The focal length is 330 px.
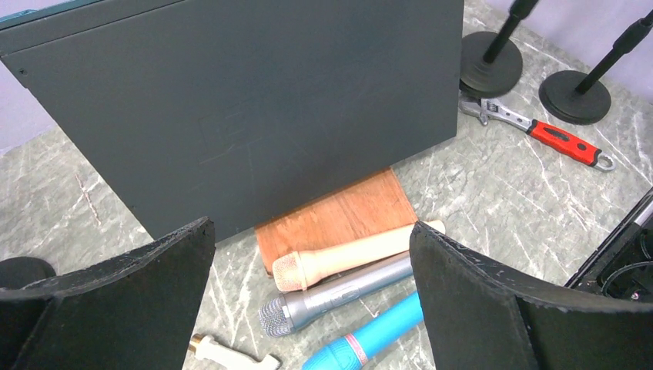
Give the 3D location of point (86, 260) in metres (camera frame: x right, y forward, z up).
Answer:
(-0.337, 0.463, -0.103)

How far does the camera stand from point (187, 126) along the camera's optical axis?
0.338 m

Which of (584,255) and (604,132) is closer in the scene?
(584,255)

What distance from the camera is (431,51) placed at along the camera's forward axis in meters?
0.403

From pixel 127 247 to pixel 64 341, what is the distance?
0.472m

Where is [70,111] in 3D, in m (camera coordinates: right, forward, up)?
(-0.225, 0.290, 0.067)

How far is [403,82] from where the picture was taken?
0.411 meters

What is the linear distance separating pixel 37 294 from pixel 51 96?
29.6cm

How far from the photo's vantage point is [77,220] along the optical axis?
490 mm

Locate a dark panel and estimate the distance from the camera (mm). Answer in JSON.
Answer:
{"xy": [232, 101], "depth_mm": 342}

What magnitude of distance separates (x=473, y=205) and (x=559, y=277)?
0.142 meters

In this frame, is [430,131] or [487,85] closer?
[430,131]

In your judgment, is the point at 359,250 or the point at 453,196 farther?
the point at 453,196

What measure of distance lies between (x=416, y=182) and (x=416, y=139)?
2.72 inches

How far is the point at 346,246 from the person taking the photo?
0.428 m

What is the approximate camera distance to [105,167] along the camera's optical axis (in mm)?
328

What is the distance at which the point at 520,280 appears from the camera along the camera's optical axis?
84 mm

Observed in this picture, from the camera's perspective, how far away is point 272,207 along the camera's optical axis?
0.442 meters
